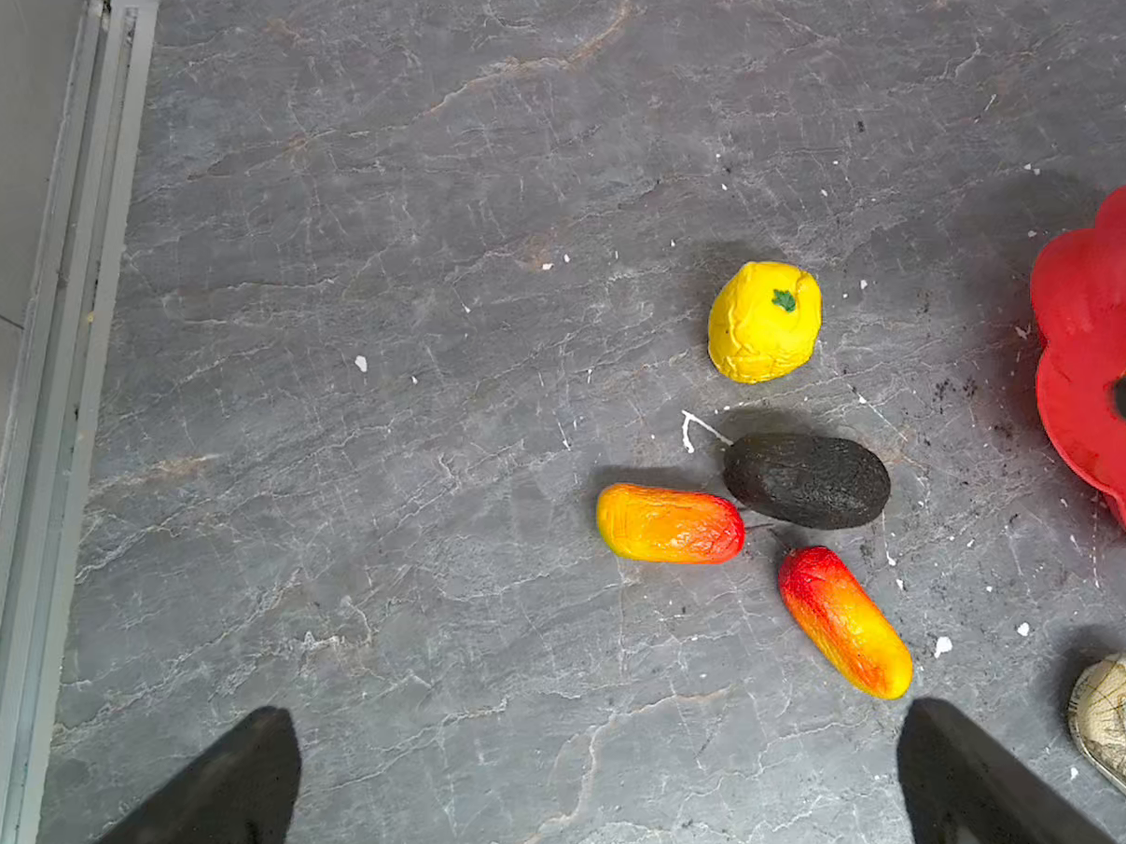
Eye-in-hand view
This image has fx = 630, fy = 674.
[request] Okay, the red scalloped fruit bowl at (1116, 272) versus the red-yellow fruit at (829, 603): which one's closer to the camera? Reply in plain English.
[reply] Of the red scalloped fruit bowl at (1116, 272) and the red-yellow fruit at (829, 603), nearest the camera position is the red-yellow fruit.
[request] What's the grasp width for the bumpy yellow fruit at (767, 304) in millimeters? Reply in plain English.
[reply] To grasp the bumpy yellow fruit at (767, 304), the gripper must open about 62 millimetres.
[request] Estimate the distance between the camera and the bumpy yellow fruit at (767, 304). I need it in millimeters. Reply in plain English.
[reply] The camera sees the bumpy yellow fruit at (767, 304) at a depth of 348 millimetres.
